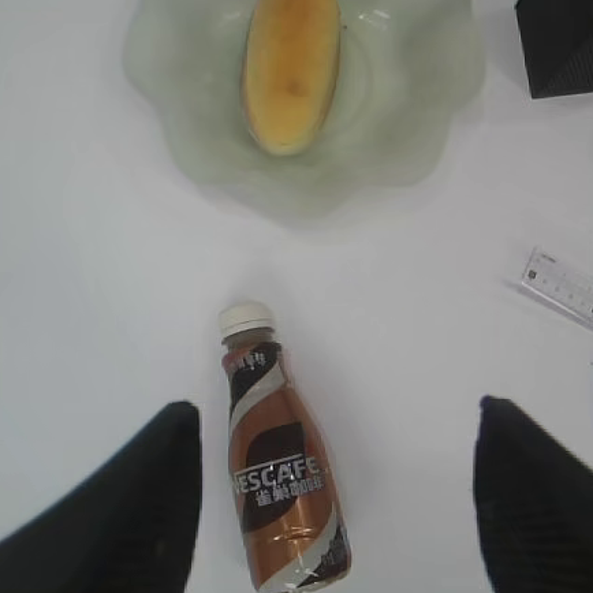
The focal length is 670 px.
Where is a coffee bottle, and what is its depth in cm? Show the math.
Pixel: (284, 492)
Endpoints: (240, 304), (307, 592)
Apparent size = √((307 - 240)² + (592 - 304)²) = 296 px
True size ≈ 16.4 cm
Depth = focal length · true size / apparent size = 670 · 16.4 / 296 = 37.1 cm
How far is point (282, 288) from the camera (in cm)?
44.2
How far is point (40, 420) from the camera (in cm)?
41.9
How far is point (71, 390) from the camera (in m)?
0.423
